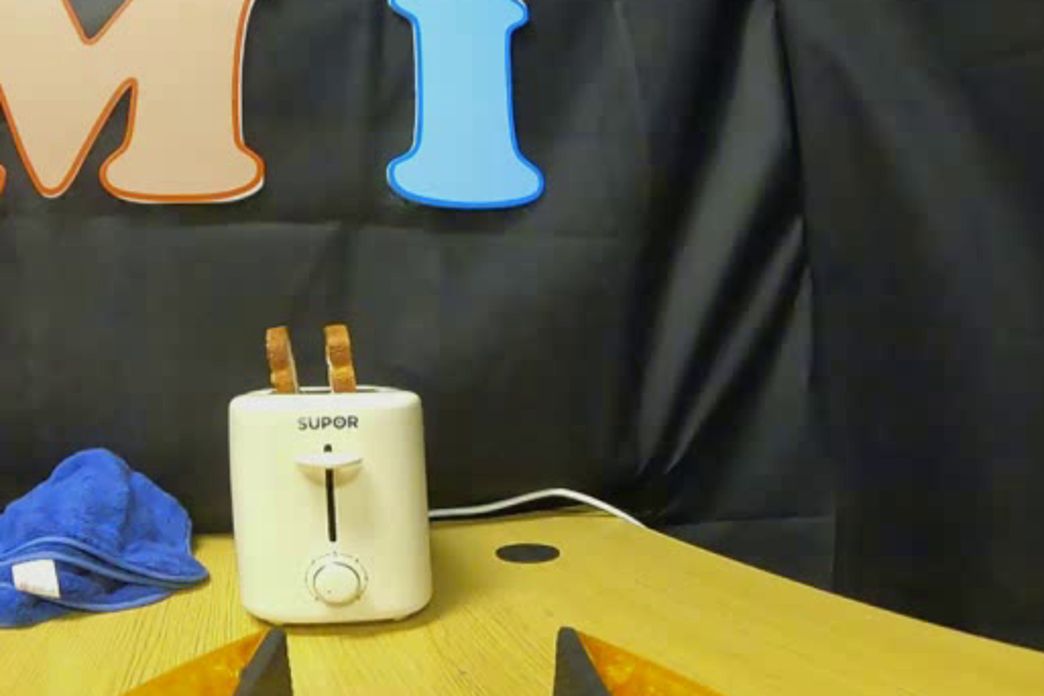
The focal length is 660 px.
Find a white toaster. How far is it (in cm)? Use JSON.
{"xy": [326, 442], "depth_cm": 39.0}
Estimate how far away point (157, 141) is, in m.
0.570
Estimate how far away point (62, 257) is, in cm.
55.2
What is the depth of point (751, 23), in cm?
71.0
